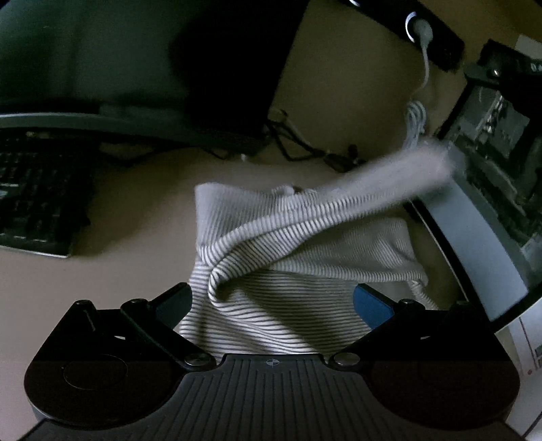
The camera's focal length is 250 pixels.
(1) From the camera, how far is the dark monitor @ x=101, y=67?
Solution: ~5.8 in.
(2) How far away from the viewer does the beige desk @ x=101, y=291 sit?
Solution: ~7.0 in.
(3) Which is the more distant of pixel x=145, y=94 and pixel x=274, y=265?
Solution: Pixel x=274, y=265.
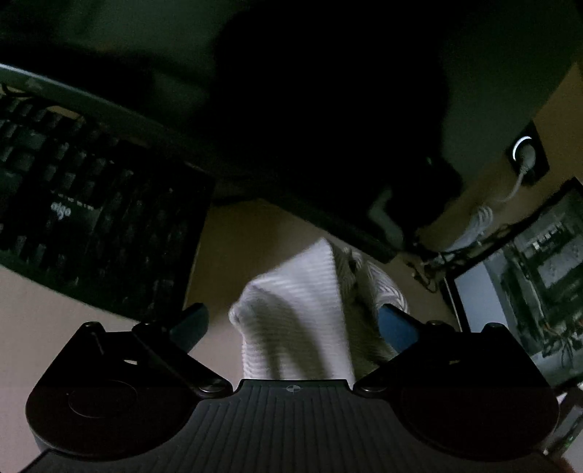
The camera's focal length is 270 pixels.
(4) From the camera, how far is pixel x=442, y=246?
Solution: ~22.2 in.
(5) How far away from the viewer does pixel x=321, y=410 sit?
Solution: ~2.1 in.
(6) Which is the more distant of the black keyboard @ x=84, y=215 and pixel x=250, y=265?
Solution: Pixel x=250, y=265.
